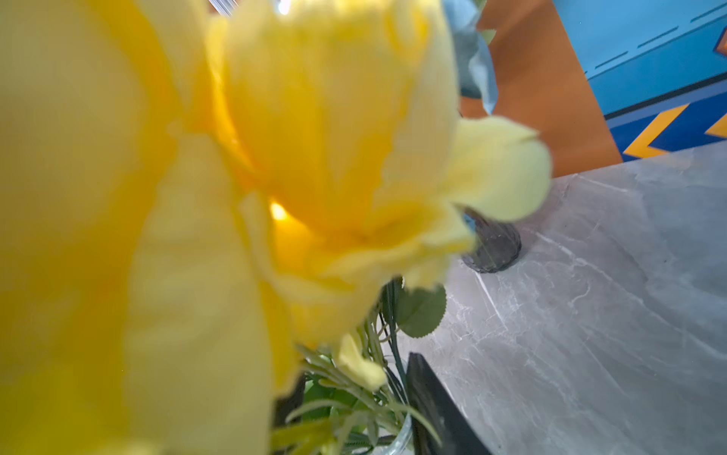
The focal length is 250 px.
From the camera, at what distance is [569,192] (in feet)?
1.498

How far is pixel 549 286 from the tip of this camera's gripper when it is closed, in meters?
0.389

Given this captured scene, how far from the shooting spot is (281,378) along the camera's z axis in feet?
0.209

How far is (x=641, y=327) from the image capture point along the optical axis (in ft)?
0.879

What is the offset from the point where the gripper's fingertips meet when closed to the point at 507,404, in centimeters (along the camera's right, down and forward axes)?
(18.1, 15.1, 20.7)

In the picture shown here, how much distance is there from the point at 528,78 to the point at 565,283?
0.326 metres

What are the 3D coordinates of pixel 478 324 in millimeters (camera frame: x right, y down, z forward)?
(194, 150, 402)

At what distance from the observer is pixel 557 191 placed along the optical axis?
1.574 feet

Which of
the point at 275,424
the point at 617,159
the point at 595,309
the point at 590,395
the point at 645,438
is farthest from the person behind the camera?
the point at 617,159

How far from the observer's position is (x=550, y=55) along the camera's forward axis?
0.408 metres

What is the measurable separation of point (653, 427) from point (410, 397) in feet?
0.949

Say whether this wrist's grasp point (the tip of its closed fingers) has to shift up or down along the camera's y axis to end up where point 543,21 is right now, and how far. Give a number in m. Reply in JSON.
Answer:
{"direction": "up", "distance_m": 0.336}

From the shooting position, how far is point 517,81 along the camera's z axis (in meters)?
0.457

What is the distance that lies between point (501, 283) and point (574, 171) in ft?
0.893

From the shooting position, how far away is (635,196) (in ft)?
1.212

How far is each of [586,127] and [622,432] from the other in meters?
0.424

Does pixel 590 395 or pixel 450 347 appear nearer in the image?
pixel 590 395

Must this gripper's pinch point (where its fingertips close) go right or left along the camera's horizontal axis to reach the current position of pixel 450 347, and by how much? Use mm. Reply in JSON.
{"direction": "right", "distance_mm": 151}

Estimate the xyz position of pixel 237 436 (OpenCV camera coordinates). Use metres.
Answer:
(-0.027, 0.046, 0.058)

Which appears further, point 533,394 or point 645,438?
point 533,394

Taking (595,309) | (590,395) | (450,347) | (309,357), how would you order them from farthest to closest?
(450,347)
(595,309)
(590,395)
(309,357)

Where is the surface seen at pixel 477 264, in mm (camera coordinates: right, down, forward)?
(220, 72, 459)

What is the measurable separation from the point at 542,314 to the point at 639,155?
1.046 ft

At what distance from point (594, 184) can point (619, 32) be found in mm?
207

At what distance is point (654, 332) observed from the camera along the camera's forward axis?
259 mm

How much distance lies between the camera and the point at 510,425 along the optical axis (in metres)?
0.286

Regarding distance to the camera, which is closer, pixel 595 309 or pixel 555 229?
pixel 595 309
